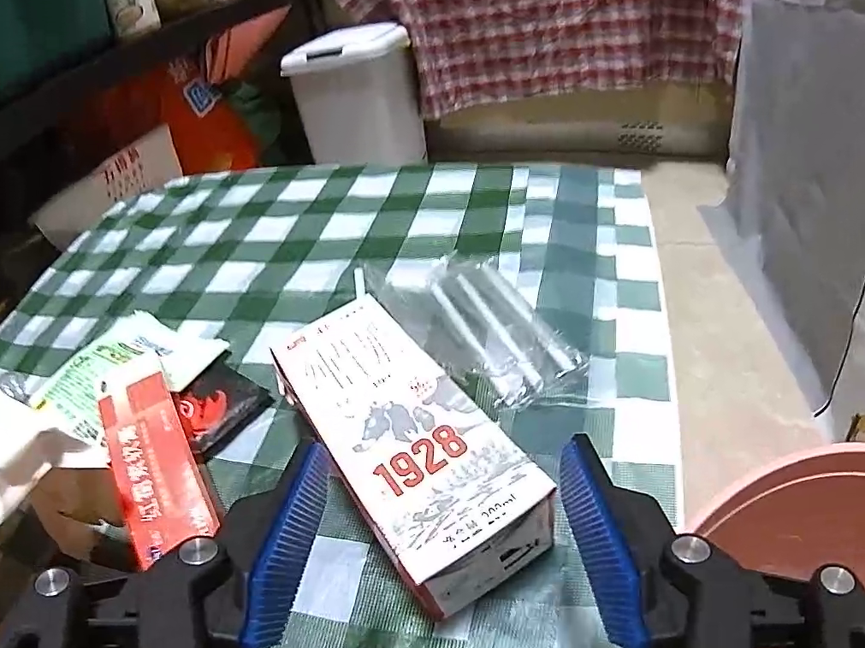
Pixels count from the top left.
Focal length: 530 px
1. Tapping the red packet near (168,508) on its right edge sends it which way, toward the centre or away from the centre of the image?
Away from the centre
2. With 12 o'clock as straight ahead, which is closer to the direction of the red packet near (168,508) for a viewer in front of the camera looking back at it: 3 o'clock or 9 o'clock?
3 o'clock
